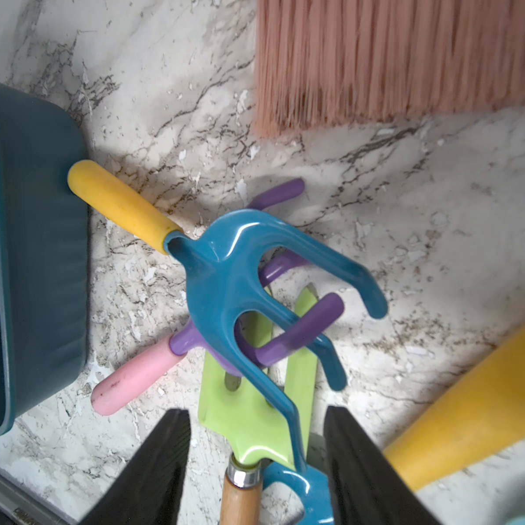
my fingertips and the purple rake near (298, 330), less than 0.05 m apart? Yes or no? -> Yes.
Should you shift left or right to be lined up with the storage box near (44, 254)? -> left
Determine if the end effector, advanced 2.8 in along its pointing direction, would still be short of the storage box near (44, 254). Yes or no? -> Yes.
